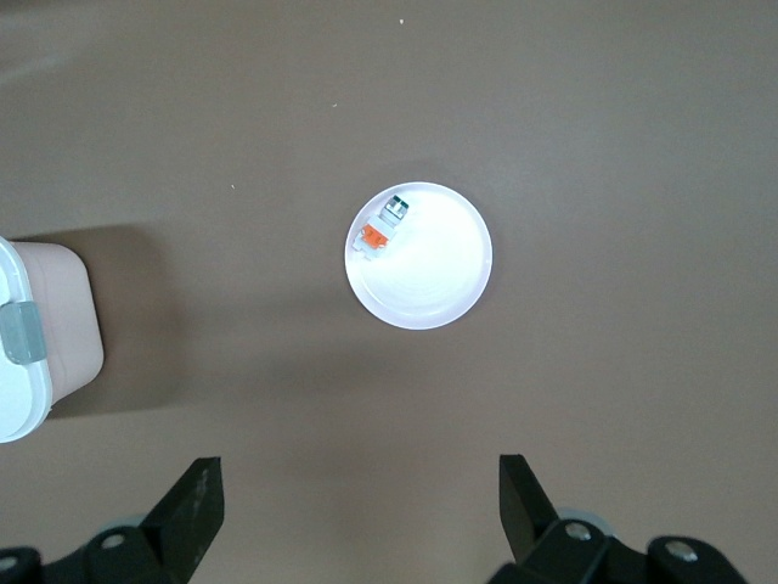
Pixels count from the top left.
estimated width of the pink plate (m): 0.19
